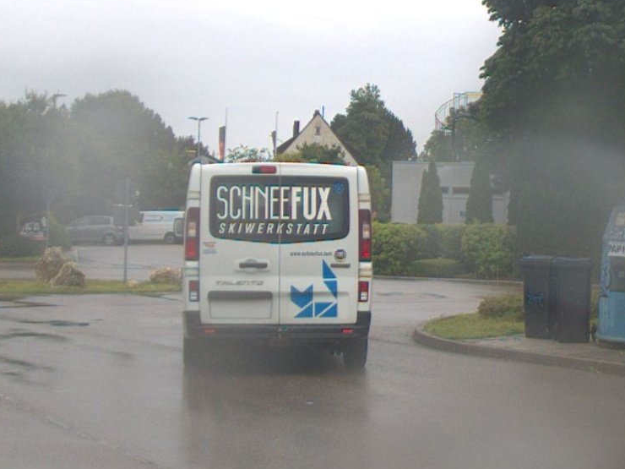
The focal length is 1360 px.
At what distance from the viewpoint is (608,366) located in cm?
1321

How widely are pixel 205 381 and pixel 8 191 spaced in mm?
44412

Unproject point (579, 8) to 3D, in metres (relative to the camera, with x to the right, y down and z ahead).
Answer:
(3.55, -2.87, 17.91)

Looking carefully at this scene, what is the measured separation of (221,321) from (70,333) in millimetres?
5228

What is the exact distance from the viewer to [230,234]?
42.2ft

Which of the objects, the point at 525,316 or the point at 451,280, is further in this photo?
the point at 451,280

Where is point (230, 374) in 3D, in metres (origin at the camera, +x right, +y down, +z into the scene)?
(-0.76, 1.24, 12.81)

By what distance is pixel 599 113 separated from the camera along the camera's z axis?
57.7ft

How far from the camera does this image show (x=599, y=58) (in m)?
17.2

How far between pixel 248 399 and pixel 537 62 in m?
7.67

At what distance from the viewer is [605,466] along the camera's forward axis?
8.30 metres

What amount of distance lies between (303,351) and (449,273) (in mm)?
32434

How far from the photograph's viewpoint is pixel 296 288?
12930mm

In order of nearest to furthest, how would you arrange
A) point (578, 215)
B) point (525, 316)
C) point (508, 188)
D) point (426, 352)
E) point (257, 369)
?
point (257, 369) → point (426, 352) → point (525, 316) → point (578, 215) → point (508, 188)

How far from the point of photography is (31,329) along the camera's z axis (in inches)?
718

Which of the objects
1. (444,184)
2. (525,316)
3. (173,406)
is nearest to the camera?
(173,406)

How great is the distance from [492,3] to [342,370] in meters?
8.01

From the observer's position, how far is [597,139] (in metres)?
17.6

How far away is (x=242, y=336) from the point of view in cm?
1289

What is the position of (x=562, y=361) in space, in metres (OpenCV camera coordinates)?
(2.54, 1.23, 13.78)

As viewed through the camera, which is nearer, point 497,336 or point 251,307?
point 251,307

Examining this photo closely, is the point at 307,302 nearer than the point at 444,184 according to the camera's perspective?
Yes

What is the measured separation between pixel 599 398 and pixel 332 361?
273 cm
